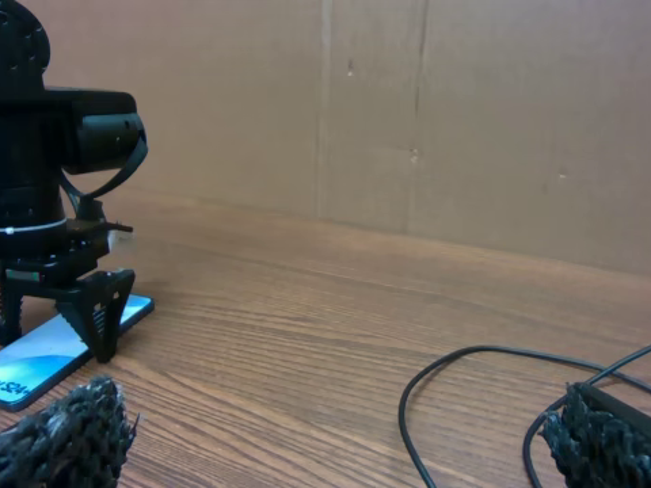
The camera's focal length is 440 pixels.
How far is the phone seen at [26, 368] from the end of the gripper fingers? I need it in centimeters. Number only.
38.8
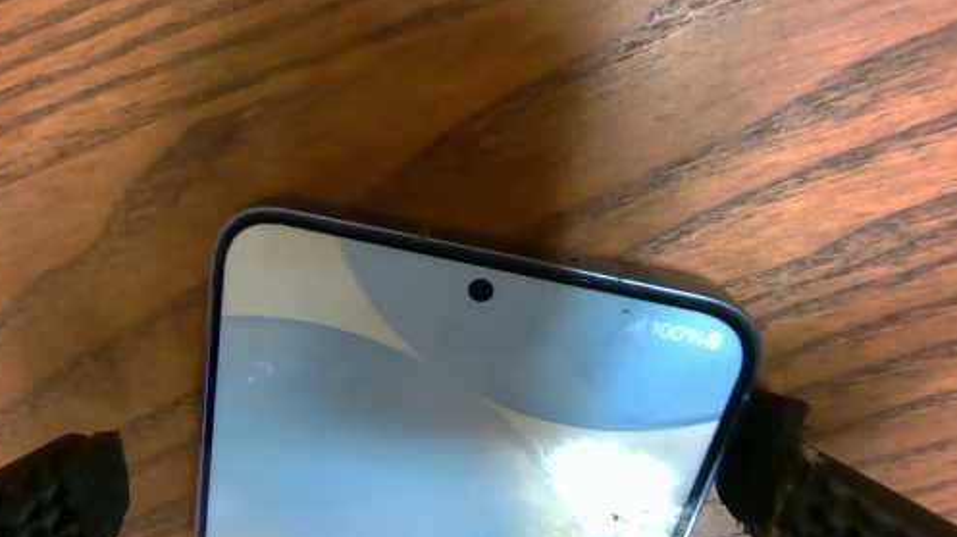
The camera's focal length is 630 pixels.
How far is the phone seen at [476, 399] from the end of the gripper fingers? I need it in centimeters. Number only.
1.6
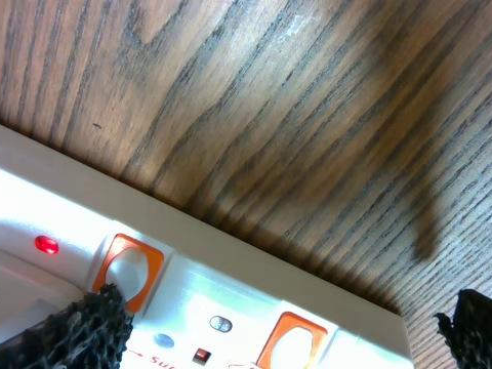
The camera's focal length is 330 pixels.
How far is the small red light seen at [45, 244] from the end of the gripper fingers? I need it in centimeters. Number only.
7.3
